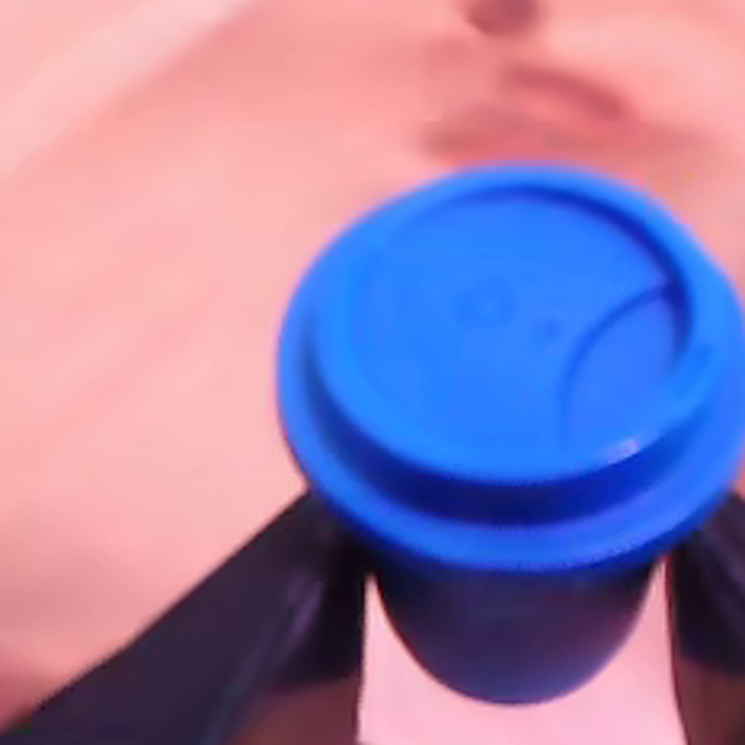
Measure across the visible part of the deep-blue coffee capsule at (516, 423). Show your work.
True size ≈ 3.2 cm
Endpoints: (348, 527), (735, 289)
Apparent size = √((735 - 348)² + (527 - 289)²) = 454 px
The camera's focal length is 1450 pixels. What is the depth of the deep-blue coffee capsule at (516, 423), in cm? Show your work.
Depth = focal length · true size / apparent size = 1450 · 3.2 / 454 = 10.2 cm
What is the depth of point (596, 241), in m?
0.108
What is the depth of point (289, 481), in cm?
20.5
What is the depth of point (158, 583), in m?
0.194
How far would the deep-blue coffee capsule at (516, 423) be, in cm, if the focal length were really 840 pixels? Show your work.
Depth = focal length · true size / apparent size = 840 · 3.2 / 454 = 5.9 cm
